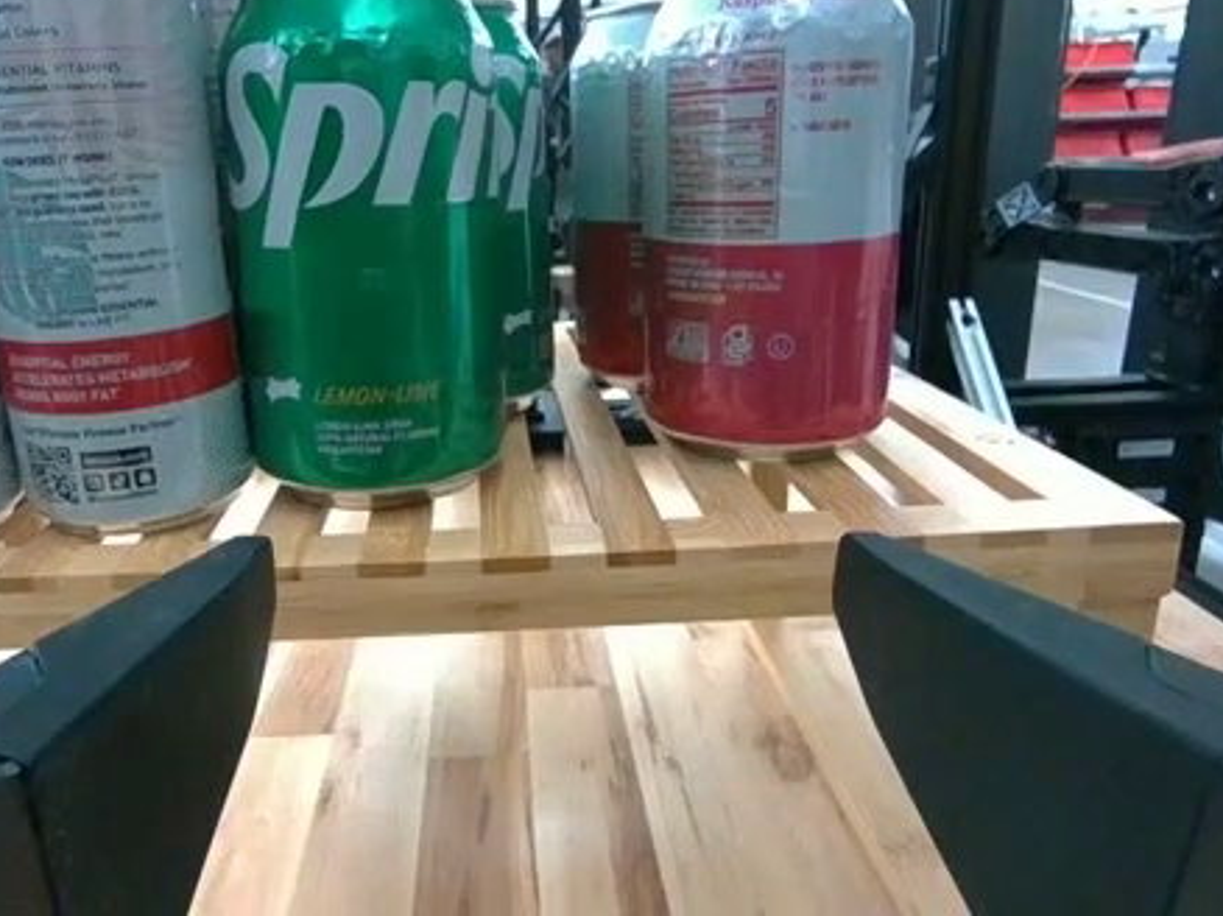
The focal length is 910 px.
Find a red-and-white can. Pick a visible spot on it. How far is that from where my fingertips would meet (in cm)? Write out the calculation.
Where the fingertips would meet: at (564, 579), depth: about 11.0 cm
Red-and-white can: at (769, 191), depth: about 21.6 cm
Ahead = object depth - fingertip depth = 21.6 - 11.0 = 10.6 cm
Right of the fingertips: about 5.9 cm
Down from the fingertips: about -7.4 cm
Straight-line distance = sqrt(ahead^2 + right^2 + down^2) = sqrt(10.6^2 + 5.9^2 + (-7.4)^2) = 14.2 cm
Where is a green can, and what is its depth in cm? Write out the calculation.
Position in the image: (378, 222)
Opposite edges: (230, 233), (500, 220)
Size in pixels = sqrt((500 - 230)^2 + (233 - 220)^2) = 270 px
Actual size: about 6.3 cm
Distance from the camera = focal length * actual size / size in pixels = 910 * 6.3 / 270 = 21.2 cm
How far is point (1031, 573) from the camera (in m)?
0.199
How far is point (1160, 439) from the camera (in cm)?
79.7
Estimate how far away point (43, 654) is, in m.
0.073
